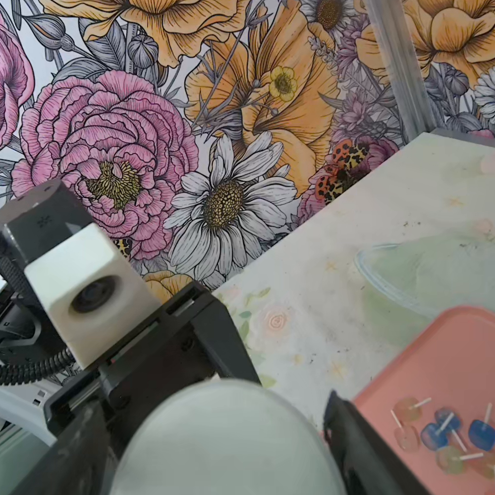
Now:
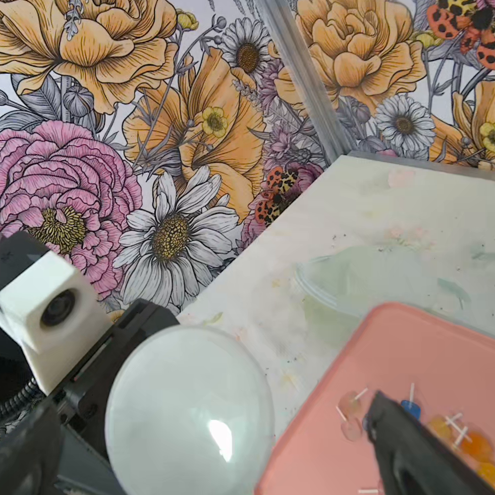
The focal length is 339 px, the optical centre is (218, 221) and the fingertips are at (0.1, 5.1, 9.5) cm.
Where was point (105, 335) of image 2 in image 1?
[149, 318]
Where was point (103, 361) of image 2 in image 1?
[144, 350]
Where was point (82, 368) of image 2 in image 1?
[120, 350]
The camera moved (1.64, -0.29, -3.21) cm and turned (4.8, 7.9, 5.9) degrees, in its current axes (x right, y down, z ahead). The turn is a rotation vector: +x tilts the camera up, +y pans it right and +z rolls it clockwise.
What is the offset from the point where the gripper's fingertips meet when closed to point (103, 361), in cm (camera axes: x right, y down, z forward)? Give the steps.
Match in image 1: (144, 350)
Lens distortion: small, but non-square pixels can throw off triangulation
Depth by eye ≈ 19.1 cm
Right of the camera ≈ -6.4 cm
Down from the camera ≈ 7.3 cm
From the fingertips = (right, down, depth) - fingertips = (-6.4, 7.3, 19.1) - (0.1, 5.1, 9.5) = (-6.5, 2.2, 9.6) cm
Between the fingers? no
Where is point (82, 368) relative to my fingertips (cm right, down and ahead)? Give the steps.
Match in image 1: (120, 350)
Lens distortion: small, but non-square pixels can throw off triangulation
Depth by eye ≈ 19.3 cm
Right of the camera ≈ -7.7 cm
Down from the camera ≈ 7.8 cm
From the fingertips = (right, down, depth) - fingertips = (-7.7, 7.8, 19.3) - (0.1, 5.1, 9.5) = (-7.8, 2.7, 9.8) cm
Between the fingers? no
